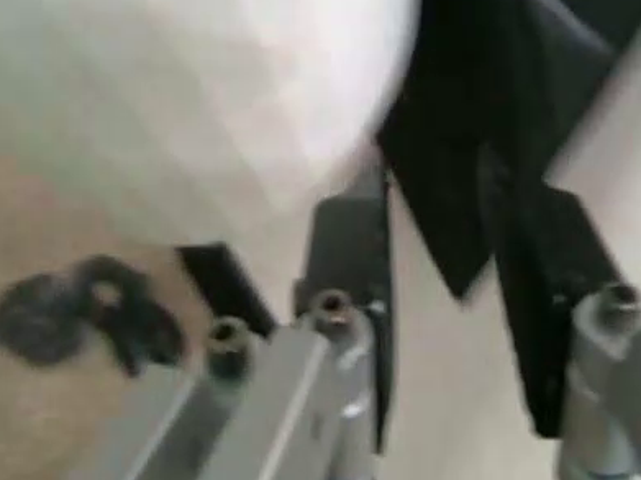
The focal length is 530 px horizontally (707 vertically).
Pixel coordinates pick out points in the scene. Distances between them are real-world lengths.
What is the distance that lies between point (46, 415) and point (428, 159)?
0.283 meters

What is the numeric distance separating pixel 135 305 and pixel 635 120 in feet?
1.268

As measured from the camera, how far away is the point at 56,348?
41.2 cm

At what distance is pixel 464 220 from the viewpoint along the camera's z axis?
10.94 inches

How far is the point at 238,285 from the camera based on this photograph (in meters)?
0.477

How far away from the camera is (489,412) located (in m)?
0.326

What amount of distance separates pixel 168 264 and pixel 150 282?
2.6 centimetres

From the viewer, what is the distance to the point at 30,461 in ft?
1.175

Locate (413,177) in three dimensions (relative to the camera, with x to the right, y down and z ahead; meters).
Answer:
(0.054, -0.027, 0.301)

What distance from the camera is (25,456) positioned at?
0.359 metres

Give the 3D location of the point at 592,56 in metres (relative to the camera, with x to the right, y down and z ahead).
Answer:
(0.122, -0.062, 0.223)

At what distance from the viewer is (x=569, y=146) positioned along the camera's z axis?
0.239m

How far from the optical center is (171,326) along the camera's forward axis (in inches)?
18.38

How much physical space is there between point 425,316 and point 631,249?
0.134 metres

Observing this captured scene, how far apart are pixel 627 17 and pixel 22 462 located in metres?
0.387

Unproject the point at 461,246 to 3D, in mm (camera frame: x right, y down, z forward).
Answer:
(76, 2, 280)

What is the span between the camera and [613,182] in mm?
265

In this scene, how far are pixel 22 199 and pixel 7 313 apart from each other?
0.100 m
